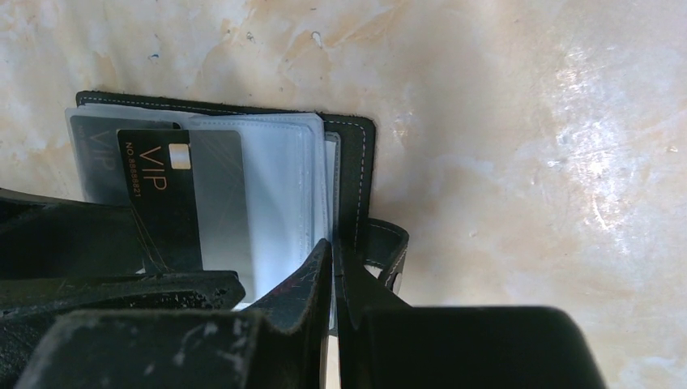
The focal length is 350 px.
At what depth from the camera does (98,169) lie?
0.546 ft

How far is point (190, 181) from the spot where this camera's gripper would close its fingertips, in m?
0.070

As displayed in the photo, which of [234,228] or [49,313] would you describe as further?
[234,228]

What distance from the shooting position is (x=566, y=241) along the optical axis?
0.410 feet

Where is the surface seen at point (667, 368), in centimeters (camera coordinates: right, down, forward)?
(11.7, 6.2, 12.5)

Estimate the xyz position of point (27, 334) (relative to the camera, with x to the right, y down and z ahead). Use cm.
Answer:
(-8.1, 3.5, 8.9)

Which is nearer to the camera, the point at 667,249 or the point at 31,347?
the point at 31,347

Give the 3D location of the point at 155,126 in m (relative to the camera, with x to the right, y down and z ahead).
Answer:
(-0.086, -0.032, 0.158)

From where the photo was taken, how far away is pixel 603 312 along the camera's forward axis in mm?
127

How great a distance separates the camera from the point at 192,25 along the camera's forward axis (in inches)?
6.00

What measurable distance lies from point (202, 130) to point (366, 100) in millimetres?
71

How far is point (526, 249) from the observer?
131 millimetres

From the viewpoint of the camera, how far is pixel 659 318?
0.122 meters

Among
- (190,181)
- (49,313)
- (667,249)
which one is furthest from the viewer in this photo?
(190,181)

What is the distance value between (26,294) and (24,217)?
0.233 ft

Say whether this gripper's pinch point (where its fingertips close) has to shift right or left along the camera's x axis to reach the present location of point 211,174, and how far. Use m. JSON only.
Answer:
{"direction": "left", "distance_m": 0.054}

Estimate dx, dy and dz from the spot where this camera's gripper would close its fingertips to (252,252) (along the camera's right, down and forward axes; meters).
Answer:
(-0.038, 0.005, 0.013)

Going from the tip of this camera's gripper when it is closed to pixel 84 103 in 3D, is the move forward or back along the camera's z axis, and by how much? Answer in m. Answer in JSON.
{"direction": "forward", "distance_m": 0.034}

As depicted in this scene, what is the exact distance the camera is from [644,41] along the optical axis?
0.336 ft

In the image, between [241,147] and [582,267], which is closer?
[582,267]

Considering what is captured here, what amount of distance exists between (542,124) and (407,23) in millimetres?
58

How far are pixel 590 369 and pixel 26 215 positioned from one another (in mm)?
184

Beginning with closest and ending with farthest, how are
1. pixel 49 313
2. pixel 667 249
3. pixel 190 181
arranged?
pixel 49 313
pixel 667 249
pixel 190 181

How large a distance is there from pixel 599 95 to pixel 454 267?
0.078m

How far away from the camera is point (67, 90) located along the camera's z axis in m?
0.190

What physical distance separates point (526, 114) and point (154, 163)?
0.150m

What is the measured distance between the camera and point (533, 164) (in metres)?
0.122
